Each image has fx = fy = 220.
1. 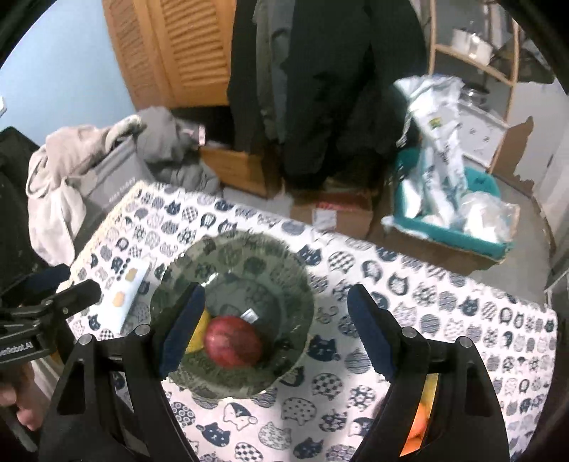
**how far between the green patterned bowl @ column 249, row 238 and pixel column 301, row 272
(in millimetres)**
107

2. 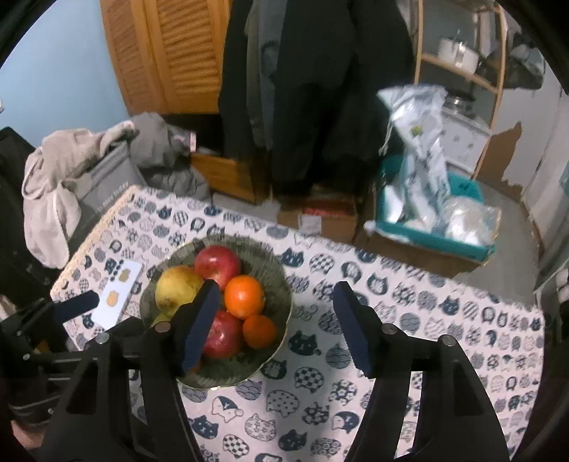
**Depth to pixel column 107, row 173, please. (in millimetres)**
450

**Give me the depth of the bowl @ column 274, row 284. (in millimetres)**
337

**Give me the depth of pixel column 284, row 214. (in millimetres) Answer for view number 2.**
755

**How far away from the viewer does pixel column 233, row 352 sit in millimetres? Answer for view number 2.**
244

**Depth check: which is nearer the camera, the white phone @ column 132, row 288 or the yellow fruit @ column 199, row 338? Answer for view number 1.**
yellow fruit

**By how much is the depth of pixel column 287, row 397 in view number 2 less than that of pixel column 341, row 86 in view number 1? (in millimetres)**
148

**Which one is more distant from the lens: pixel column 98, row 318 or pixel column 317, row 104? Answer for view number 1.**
pixel column 317, row 104

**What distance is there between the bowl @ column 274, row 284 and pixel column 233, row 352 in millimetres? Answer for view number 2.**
127

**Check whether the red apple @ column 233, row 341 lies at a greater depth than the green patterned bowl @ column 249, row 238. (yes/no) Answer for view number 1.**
No.

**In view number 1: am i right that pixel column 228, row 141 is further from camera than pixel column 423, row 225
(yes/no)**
Yes.

